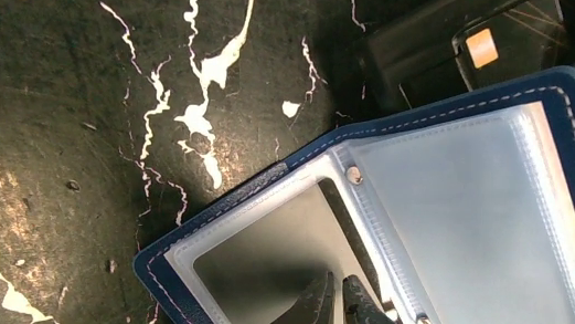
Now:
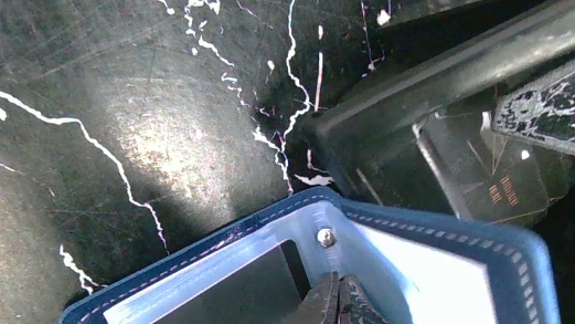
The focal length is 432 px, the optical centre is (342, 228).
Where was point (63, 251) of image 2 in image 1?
[304, 42]
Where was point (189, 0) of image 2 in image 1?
out of view
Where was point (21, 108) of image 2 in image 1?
out of view
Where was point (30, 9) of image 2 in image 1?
out of view
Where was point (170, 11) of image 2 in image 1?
out of view
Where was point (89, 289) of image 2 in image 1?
[314, 79]
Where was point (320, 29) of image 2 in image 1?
out of view
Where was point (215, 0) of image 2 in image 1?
out of view
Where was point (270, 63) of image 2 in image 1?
out of view
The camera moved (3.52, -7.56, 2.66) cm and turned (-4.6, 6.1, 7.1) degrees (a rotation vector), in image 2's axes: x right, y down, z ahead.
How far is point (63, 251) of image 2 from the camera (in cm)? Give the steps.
In image 1: (304, 42)
Lens distortion: small
Corrected for the turn = (304, 42) rotated by (4.6, -6.1, -7.1) degrees = (228, 5)
Disparity in y = 5 − 251 = -246 px
Pixels from centre = 5 − 228 = -223 px
Depth = (focal length × move down − pixels from centre × move ahead) / disparity = (432 × (-7.56) − (-223) × 2.66) / (-246) = (-3265.92 − (-593.18)) / (-246) = -2672.74 / (-246) = 10.9 cm
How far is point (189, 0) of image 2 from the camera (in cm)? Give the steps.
In image 1: out of view, so can't triangulate
Estimated depth ≈ 11.3 cm
